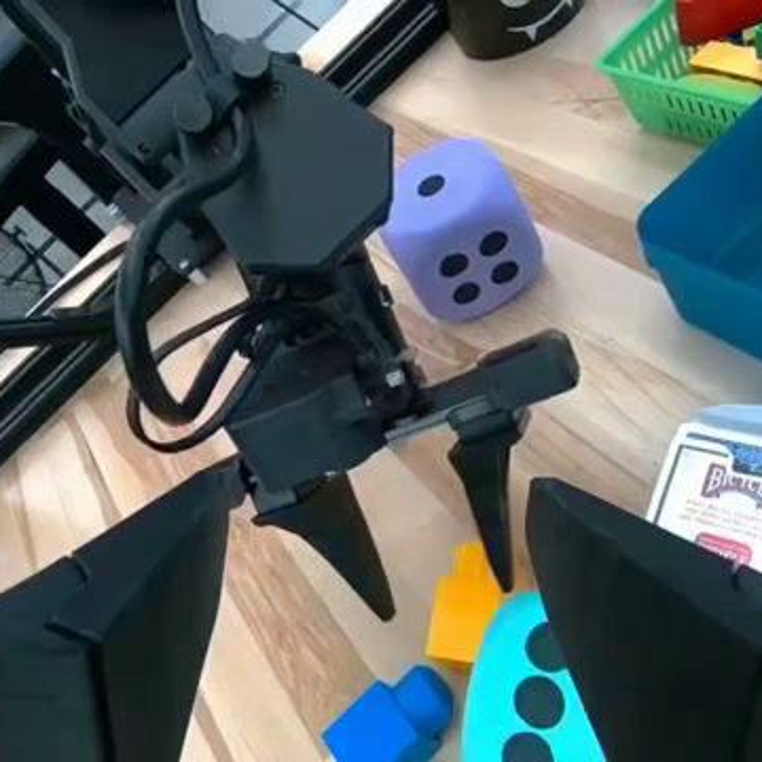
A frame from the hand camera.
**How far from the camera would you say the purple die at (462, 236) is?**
385 millimetres

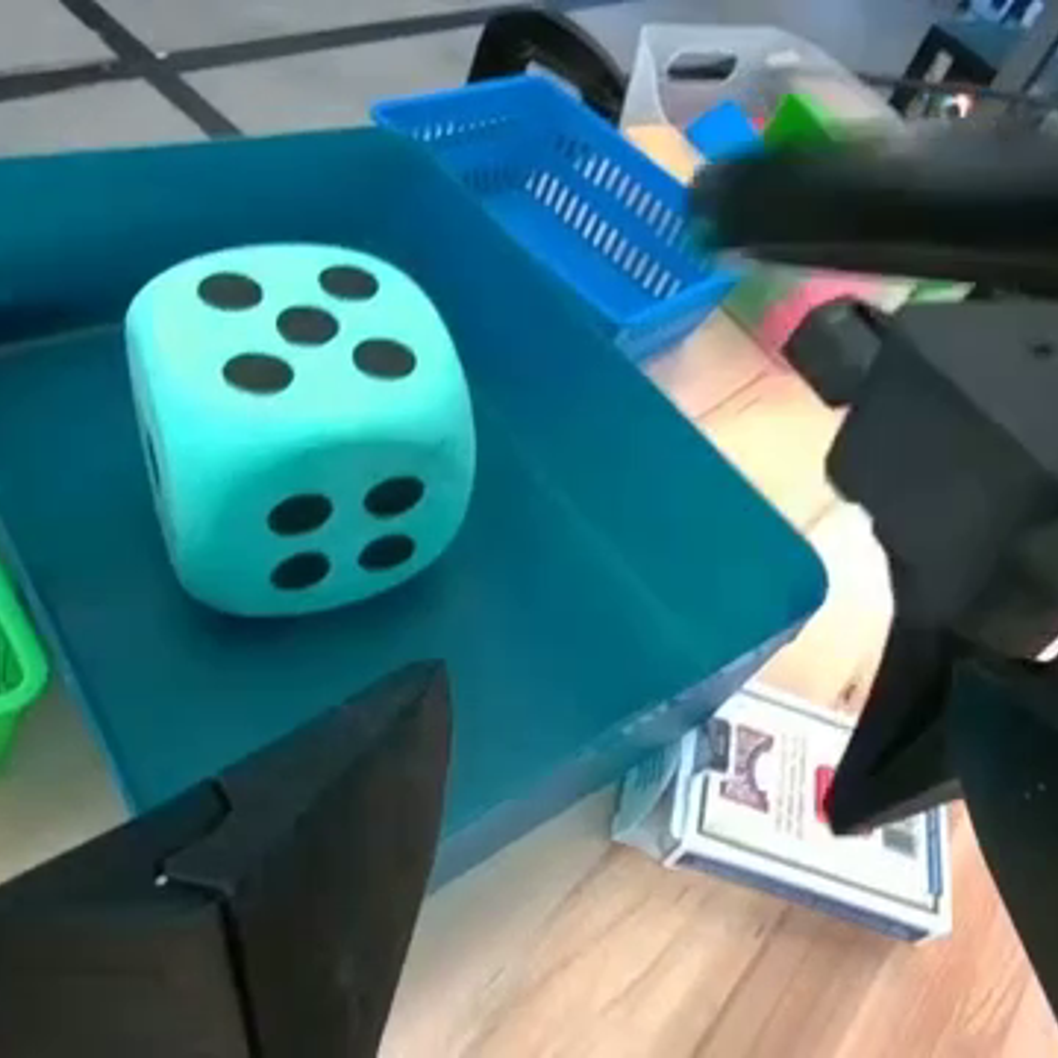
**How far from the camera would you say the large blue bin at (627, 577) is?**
363 millimetres

